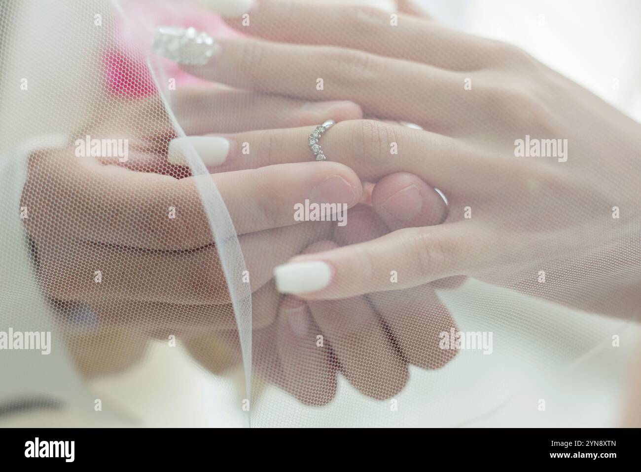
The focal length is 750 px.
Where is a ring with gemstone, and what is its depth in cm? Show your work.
Position in the image: (316, 137)
Opposite edges: (316, 159), (327, 120)
Span in pixels = √((327 − 316)² + (159 − 120)²) = 41 px
Physical span ≈ 1.5 cm
Depth = focal length × physical span / span in pixels = 750 × 1.5 / 41 = 27.4 cm
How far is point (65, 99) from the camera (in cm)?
26.9
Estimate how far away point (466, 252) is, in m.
0.270
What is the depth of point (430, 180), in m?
0.282
